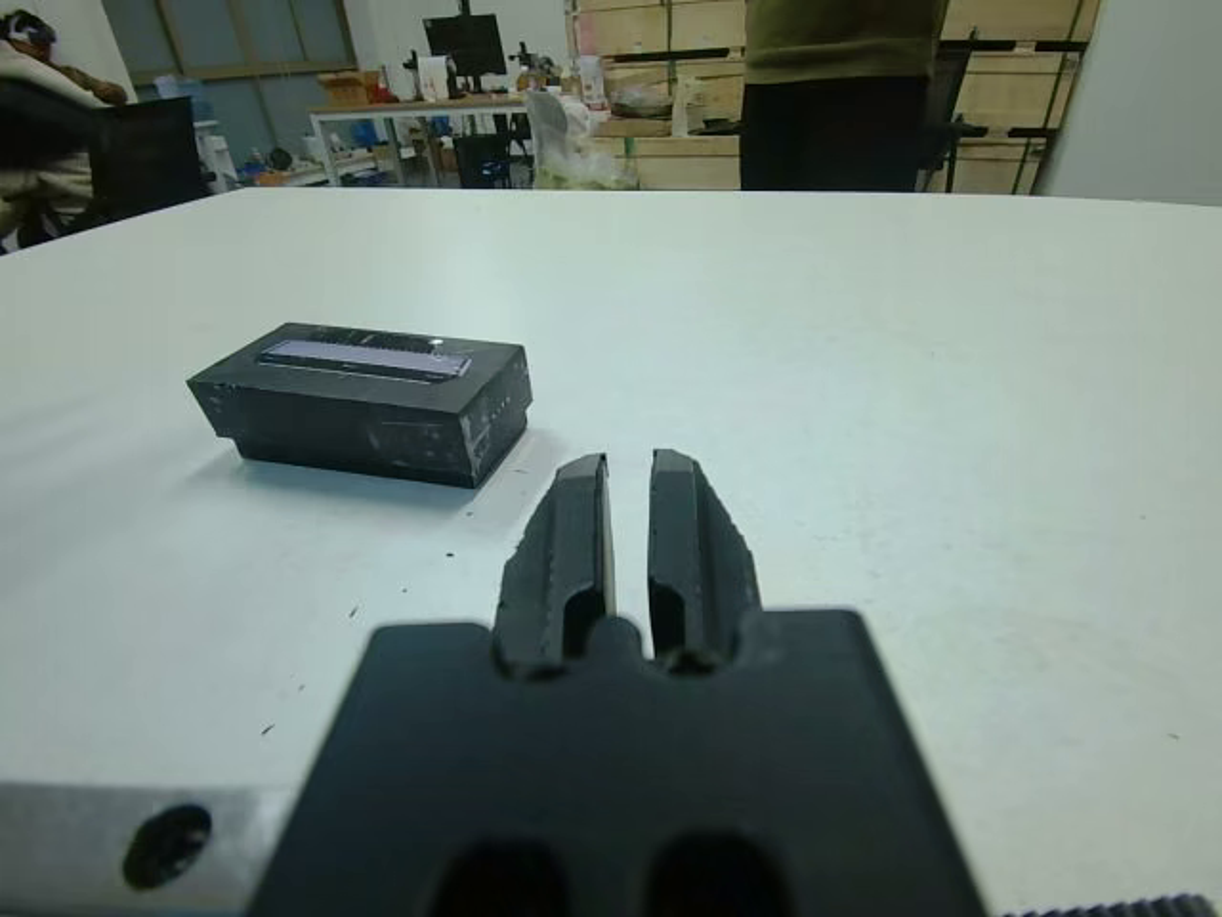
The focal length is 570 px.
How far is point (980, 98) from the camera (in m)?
2.102
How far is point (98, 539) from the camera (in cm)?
19.7
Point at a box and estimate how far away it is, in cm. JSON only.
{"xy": [346, 400], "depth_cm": 20.5}
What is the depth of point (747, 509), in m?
0.197
